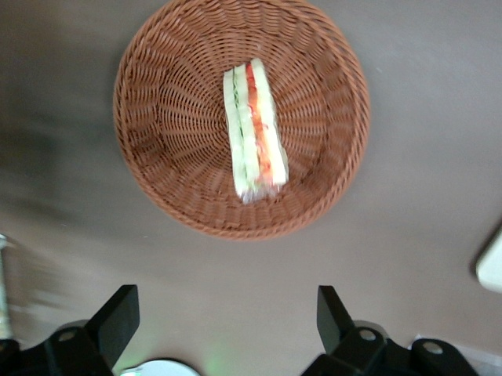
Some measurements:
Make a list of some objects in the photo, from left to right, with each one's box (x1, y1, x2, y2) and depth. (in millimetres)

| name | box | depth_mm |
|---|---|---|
| brown wicker basket | [114, 0, 369, 240] | 391 |
| wrapped sandwich | [224, 59, 289, 204] | 297 |

